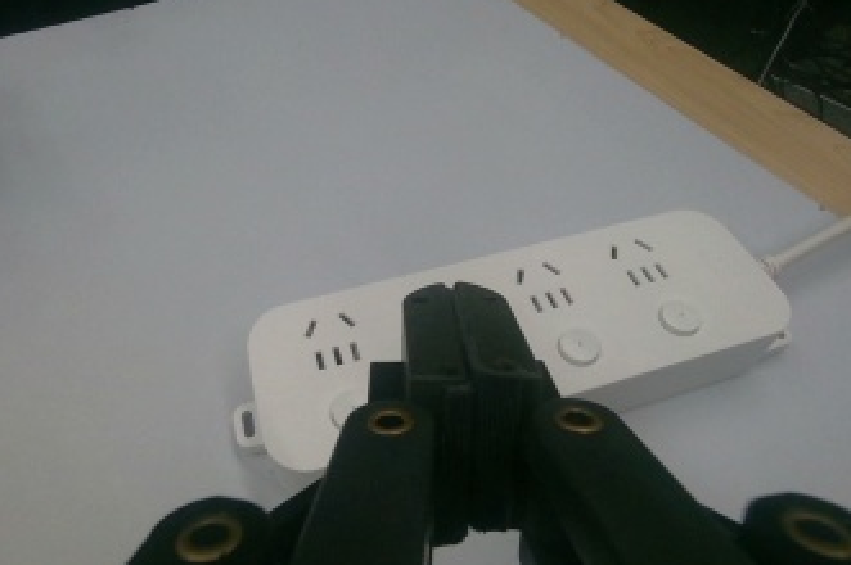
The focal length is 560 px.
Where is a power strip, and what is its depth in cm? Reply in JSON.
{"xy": [618, 327], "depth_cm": 20.6}
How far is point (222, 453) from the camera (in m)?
0.212
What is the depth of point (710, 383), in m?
0.224
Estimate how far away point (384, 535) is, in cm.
5.4
